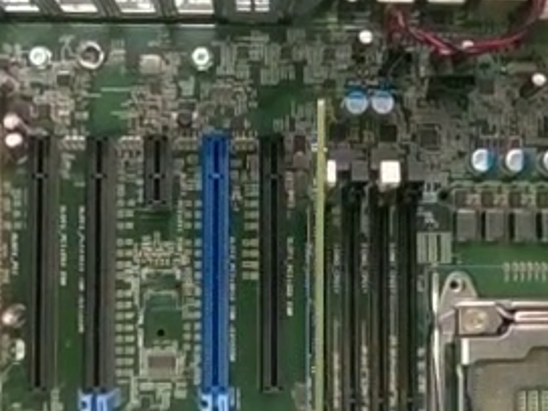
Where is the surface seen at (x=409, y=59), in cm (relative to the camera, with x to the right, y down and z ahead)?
(4.7, -5.0, 27.7)

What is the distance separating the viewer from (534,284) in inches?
11.39

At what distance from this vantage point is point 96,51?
0.290 meters

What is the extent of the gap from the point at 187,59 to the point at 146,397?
0.402 feet

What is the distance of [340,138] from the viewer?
0.952ft

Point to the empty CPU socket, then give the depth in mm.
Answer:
(538, 403), 284 mm

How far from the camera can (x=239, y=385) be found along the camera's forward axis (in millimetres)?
283

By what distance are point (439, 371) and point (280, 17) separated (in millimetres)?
139

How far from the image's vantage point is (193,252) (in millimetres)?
286

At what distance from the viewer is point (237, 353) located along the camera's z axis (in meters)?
0.284

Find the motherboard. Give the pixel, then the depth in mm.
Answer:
(160, 335), 283 mm

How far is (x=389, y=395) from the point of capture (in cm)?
28.4

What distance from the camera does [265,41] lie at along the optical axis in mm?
293

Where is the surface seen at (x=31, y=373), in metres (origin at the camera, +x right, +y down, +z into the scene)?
(-0.084, 0.058, 0.275)

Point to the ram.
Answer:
(320, 294)

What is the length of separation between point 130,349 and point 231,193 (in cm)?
6.6

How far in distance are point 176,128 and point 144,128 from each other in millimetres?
12
